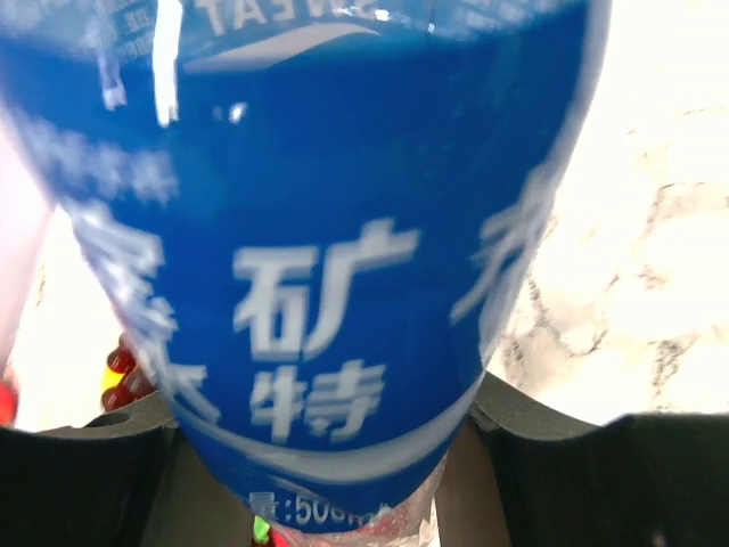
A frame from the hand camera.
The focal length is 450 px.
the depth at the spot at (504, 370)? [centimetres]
29.2 cm
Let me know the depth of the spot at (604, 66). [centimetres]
27.0 cm
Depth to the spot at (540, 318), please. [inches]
11.2 in
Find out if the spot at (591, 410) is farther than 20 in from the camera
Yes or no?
no
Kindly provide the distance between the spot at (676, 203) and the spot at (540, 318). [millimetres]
100 mm
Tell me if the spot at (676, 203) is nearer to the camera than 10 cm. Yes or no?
no
